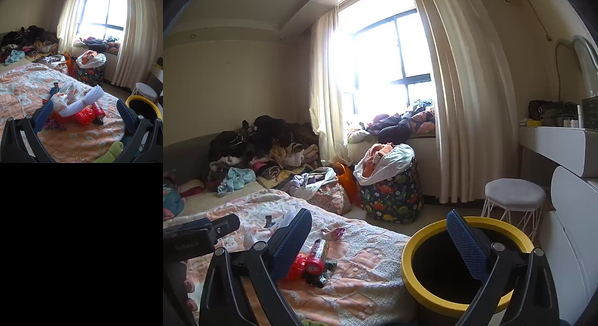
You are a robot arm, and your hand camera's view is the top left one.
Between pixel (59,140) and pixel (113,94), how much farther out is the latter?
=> About 3.6 ft.
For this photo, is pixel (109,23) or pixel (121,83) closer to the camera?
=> Pixel (121,83).
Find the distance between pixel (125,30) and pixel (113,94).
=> About 3.8 ft.
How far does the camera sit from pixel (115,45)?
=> About 4.2 ft.
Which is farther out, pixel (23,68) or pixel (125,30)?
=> Pixel (125,30).
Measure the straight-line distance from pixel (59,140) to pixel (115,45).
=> About 5.2 ft.
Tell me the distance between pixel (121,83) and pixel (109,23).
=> About 5.7 ft.
